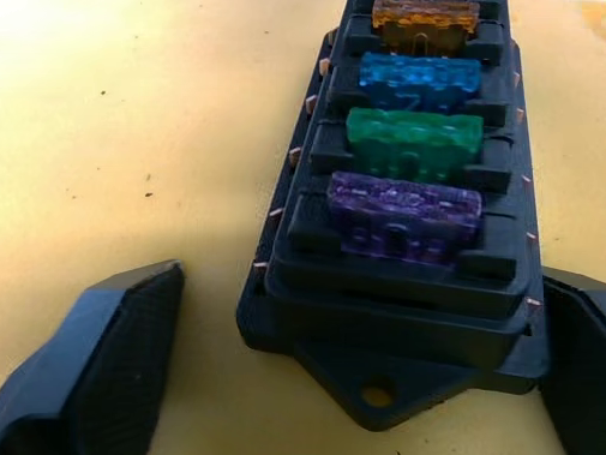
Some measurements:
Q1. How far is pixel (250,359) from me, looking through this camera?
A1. Around 9.3 centimetres

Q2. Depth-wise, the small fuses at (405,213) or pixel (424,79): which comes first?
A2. The small fuses at (405,213)

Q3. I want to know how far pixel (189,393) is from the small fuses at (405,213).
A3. Around 5.3 centimetres

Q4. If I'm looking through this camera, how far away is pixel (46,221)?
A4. Around 11.6 centimetres

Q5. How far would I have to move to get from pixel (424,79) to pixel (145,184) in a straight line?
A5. Around 7.2 centimetres

